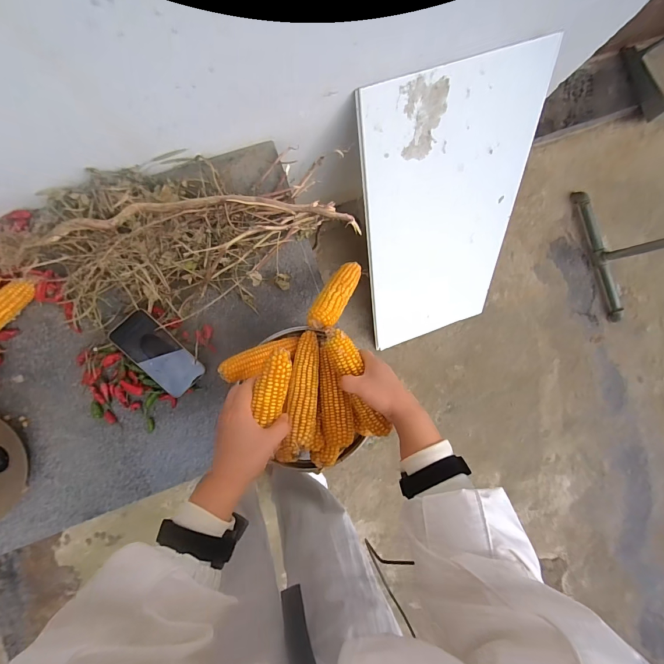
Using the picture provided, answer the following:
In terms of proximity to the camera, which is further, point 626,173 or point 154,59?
point 626,173

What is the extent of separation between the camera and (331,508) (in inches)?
30.33

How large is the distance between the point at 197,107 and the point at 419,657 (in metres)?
0.680

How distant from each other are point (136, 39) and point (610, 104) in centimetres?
130.7

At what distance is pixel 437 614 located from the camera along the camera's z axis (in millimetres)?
326

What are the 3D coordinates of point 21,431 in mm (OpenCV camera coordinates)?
(-539, 172, 593)

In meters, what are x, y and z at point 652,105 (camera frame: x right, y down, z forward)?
(0.966, -0.685, 1.031)

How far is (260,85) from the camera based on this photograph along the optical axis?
51.4 cm

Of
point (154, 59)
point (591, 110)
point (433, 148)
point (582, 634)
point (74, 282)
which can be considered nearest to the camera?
point (582, 634)

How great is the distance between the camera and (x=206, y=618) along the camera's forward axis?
0.295m

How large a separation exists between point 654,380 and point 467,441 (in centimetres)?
67.9

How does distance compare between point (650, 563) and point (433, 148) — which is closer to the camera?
point (433, 148)

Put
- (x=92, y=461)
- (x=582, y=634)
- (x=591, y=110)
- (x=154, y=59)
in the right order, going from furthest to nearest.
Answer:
1. (x=591, y=110)
2. (x=92, y=461)
3. (x=154, y=59)
4. (x=582, y=634)

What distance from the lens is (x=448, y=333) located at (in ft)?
3.833

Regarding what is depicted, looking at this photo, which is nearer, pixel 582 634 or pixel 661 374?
pixel 582 634

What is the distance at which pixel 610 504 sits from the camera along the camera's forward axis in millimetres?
1205

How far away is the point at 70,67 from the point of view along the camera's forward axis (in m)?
0.382

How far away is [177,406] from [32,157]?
1.441 feet

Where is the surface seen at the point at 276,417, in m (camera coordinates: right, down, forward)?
(-0.068, 0.106, 0.425)

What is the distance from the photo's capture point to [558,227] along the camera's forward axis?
114.9 cm

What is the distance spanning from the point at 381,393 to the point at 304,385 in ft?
0.394

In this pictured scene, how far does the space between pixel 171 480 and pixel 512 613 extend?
1.856 feet

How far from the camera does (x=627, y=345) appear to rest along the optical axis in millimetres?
1188
